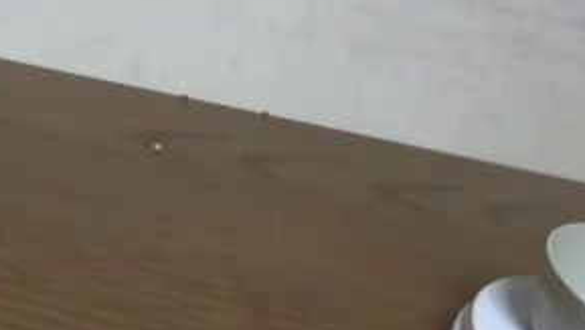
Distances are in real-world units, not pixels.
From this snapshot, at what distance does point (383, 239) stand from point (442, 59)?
0.209 metres

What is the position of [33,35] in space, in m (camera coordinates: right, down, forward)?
(-0.235, -0.119, 0.572)

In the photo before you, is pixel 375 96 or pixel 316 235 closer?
pixel 316 235

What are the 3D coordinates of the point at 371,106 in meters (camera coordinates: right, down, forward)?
(0.070, -0.054, 0.634)

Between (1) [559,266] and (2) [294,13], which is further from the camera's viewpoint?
(2) [294,13]

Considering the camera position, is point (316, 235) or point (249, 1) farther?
point (249, 1)

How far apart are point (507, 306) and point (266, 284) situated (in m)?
0.133

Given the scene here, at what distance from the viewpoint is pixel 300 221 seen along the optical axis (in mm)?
476

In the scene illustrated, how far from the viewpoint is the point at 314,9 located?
58.8cm

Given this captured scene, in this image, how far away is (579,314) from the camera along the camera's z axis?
12.68 inches

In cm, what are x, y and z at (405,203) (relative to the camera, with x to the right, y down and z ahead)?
(8.7, 3.1, 54.8)

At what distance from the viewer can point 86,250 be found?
0.377 metres

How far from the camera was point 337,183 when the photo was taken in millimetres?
543

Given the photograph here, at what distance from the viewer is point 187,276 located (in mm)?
385

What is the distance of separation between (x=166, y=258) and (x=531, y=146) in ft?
1.351

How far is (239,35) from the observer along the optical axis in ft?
1.939

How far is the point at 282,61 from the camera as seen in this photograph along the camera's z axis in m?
0.606

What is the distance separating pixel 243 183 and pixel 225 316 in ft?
0.506

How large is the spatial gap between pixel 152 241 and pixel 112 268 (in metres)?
0.039

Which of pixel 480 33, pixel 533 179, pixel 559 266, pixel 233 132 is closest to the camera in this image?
pixel 559 266

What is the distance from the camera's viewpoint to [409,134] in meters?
0.651

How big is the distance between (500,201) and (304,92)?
0.635ft

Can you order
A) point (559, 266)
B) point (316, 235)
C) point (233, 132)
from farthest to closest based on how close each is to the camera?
point (233, 132) → point (316, 235) → point (559, 266)
